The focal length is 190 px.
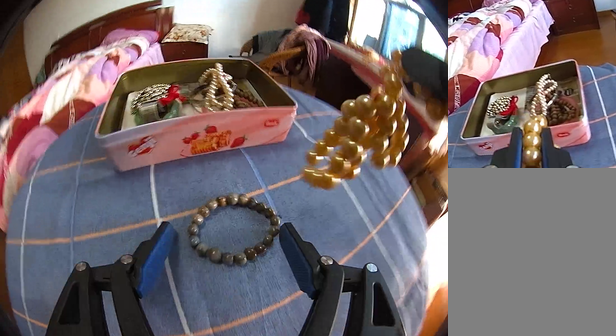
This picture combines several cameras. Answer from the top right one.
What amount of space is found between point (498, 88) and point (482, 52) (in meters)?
0.548

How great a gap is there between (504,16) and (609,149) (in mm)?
1278

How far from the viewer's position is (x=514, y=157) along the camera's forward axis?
8.7cm

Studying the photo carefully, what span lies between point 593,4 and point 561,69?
1795mm

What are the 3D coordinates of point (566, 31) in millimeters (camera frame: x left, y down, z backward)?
(-395, -591, -2116)

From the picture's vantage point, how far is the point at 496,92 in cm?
41.0

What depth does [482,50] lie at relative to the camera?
913mm

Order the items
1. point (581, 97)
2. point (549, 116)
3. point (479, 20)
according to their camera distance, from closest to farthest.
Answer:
point (581, 97) < point (549, 116) < point (479, 20)

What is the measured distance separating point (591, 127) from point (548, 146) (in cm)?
19.4

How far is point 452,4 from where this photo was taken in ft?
7.939

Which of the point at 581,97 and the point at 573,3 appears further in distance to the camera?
the point at 573,3

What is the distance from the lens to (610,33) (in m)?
1.817

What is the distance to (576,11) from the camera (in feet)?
6.361

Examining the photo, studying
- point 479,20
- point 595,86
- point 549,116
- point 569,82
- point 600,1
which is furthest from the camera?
point 600,1

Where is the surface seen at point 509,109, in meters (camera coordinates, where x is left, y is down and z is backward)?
(0.038, 0.043, -0.323)

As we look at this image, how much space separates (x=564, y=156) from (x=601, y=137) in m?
0.184

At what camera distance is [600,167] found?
0.700 ft

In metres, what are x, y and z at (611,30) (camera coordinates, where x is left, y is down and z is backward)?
(-0.835, -0.557, -1.856)

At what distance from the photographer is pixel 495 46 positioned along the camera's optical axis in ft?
3.256

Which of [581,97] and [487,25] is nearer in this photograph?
[581,97]

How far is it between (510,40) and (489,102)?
880 millimetres

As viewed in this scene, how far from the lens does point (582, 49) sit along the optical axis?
1757mm

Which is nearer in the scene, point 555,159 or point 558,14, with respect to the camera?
point 555,159
